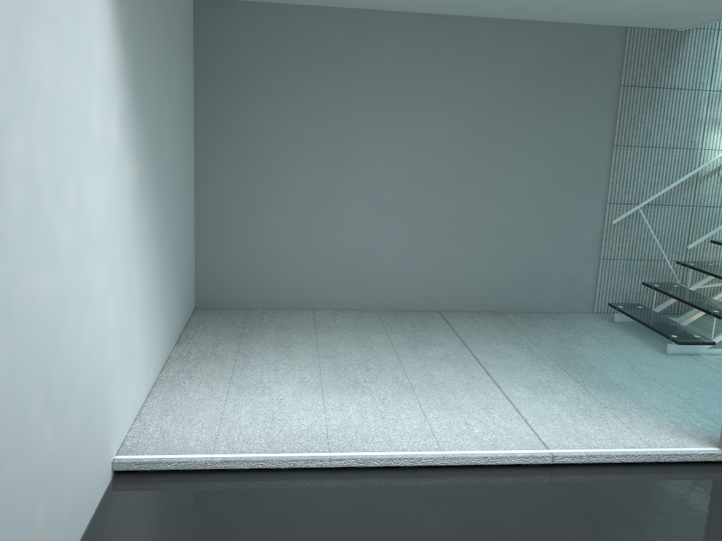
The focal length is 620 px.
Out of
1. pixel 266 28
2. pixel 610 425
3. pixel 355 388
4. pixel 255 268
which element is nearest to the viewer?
pixel 610 425

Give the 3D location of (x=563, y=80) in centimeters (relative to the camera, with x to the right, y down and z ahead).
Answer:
(137, -114, 423)

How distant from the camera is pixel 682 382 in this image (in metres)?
3.31

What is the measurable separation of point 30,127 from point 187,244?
2.39 meters

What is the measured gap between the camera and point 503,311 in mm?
4500

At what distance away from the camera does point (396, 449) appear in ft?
8.12

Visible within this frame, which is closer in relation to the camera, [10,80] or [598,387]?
[10,80]

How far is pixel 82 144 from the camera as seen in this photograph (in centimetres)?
189

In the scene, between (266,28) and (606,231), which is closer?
(266,28)

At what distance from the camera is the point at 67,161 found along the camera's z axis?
5.80 ft

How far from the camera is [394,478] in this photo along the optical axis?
2.38 m

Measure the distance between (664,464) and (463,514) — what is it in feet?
3.21

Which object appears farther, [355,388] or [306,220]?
[306,220]

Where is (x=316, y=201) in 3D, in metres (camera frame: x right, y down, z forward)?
(-0.30, -0.32, 4.20)

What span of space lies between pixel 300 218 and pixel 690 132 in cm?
279

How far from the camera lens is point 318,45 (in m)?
4.01

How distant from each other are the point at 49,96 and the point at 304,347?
7.33 ft

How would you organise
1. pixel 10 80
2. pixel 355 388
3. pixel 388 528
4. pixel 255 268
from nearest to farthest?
pixel 10 80 < pixel 388 528 < pixel 355 388 < pixel 255 268

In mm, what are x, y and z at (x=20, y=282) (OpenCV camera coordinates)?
(-805, 79, 1475)

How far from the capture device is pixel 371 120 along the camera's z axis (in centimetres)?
414

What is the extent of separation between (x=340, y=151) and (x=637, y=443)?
2.49 metres

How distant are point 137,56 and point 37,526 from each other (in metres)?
1.75

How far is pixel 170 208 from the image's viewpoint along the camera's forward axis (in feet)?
10.8
